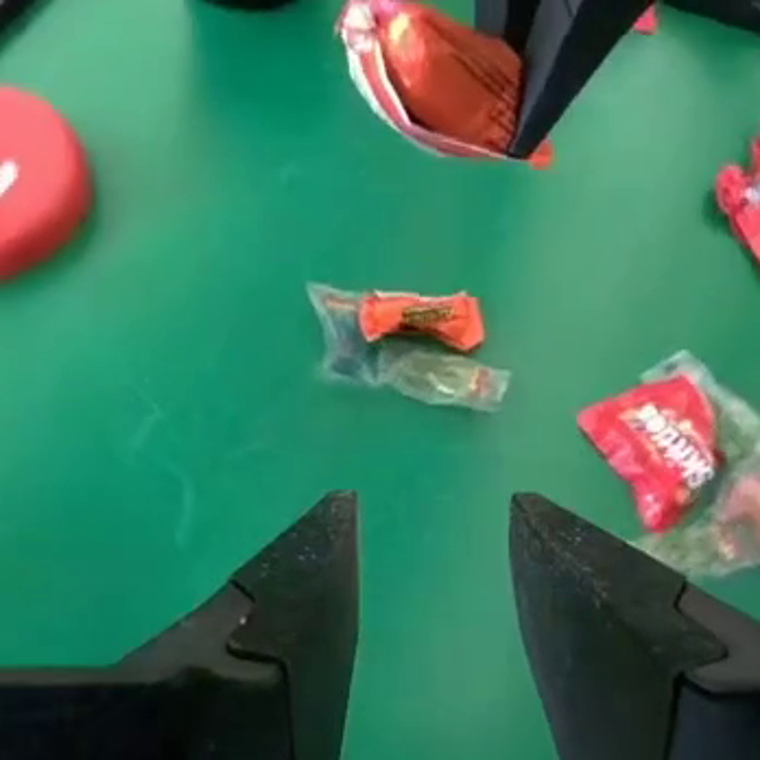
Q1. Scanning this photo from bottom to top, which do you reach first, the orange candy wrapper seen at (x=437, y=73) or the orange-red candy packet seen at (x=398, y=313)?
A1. the orange-red candy packet

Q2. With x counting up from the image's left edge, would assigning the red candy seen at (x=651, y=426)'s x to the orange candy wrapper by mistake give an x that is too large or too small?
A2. too large

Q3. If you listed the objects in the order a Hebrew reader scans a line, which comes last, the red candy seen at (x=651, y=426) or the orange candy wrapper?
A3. the orange candy wrapper

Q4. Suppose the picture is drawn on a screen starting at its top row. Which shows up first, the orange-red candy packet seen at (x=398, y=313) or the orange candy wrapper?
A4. the orange candy wrapper

